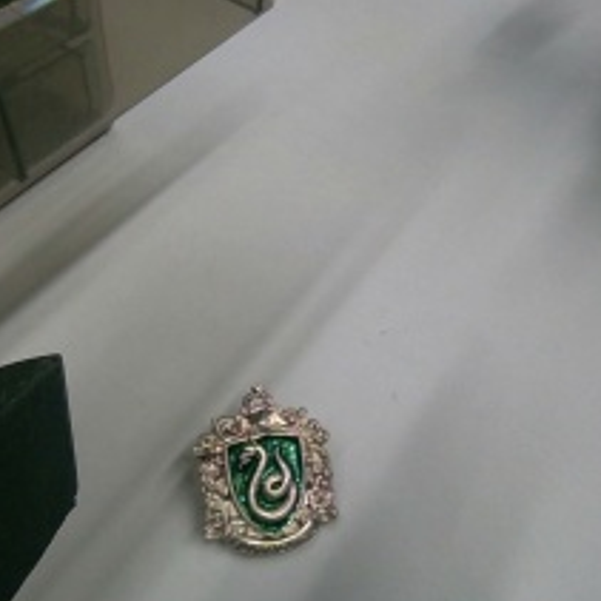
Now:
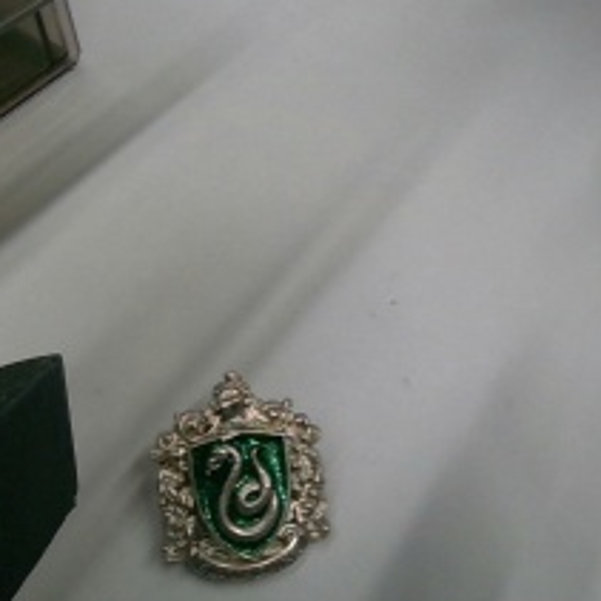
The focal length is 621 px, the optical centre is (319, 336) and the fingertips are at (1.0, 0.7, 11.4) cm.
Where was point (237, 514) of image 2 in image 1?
[264, 500]
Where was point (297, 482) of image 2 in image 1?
[311, 475]
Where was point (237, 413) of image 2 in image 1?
[263, 418]
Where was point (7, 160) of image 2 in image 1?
[52, 212]
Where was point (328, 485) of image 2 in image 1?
[335, 478]
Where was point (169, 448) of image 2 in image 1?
[208, 446]
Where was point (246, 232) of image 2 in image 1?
[260, 272]
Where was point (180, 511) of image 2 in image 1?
[217, 497]
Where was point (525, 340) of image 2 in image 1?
[490, 363]
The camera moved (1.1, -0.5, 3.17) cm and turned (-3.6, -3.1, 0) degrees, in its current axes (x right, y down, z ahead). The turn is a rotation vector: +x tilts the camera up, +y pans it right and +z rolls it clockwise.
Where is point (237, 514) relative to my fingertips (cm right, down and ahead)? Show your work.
Same point in image 1: (264, 500)
Lens distortion: small
Without the rotation = (264, 500) rotated by (3.6, 3.1, 0) degrees = (298, 458)
Disparity in x = 298 − 237 = 61 px
Pixels from centre = 298 − 319 = -21 px
Depth = (focal length × move right − pixels from centre × move ahead) ÷ disparity = (621 × 1.1 − (-21) × 3.17) ÷ 61 = (683.1 − (-66.57)) ÷ 61 = 749.67 ÷ 61 = 12.3 cm
Right of the camera = (x − centre x) × depth ÷ focal length = (237 − 319) × 12.3 ÷ 621 = -1.6 cm
Down from the camera = (y − centre y) × depth ÷ focal length = (514 − 336) × 12.3 ÷ 621 = 3.5 cm
From the fingertips = (right, down, depth) − fingertips = (-1.6, 3.5, 12.3) − (1.0, 0.7, 11.4) = (-2.6, 2.8, 0.9) cm
Between the fingers? no
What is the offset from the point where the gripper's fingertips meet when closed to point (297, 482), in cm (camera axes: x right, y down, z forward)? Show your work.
Same point in image 1: (311, 475)
Lens distortion: small
Without the rotation = (311, 475) rotated by (3.6, 3.1, 0) degrees = (345, 435)
Disparity in x = 345 − 297 = 48 px
Pixels from centre = 345 − 319 = 26 px
Depth = (focal length × move right − pixels from centre × move ahead) ÷ disparity = (621 × 1.1 − 26 × 3.17) ÷ 48 = (683.1 − 82.42) ÷ 48 = 600.68 ÷ 48 = 12.5 cm
Right of the camera = (x − centre x) × depth ÷ focal length = (297 − 319) × 12.5 ÷ 621 = -0.4 cm
Down from the camera = (y − centre y) × depth ÷ focal length = (482 − 336) × 12.5 ÷ 621 = 2.9 cm
From the fingertips = (right, down, depth) − fingertips = (-0.4, 2.9, 12.5) − (1.0, 0.7, 11.4) = (-1.4, 2.2, 1.1) cm
Between the fingers? no
